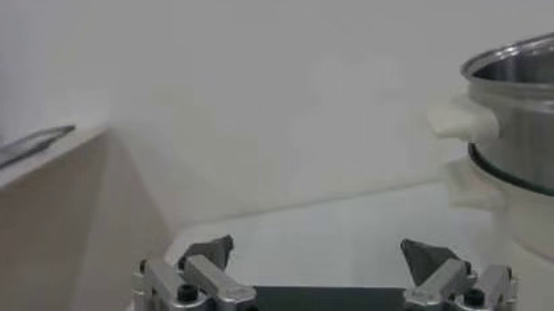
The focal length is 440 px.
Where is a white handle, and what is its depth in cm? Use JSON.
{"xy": [463, 119], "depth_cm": 31.5}
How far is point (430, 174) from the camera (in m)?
0.688
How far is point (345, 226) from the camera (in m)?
0.619
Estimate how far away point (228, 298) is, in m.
0.151
